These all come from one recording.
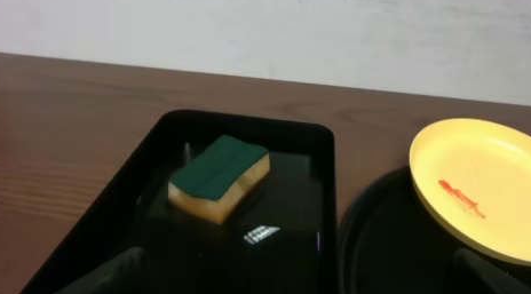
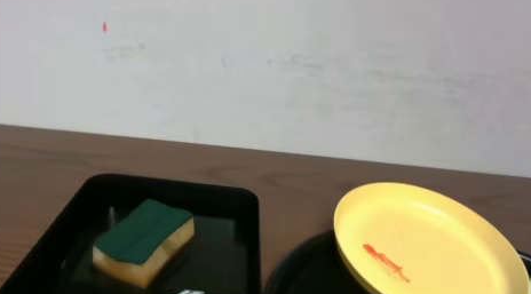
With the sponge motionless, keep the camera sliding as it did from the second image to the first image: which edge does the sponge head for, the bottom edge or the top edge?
the top edge
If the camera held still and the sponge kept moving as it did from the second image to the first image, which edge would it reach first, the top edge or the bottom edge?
the top edge
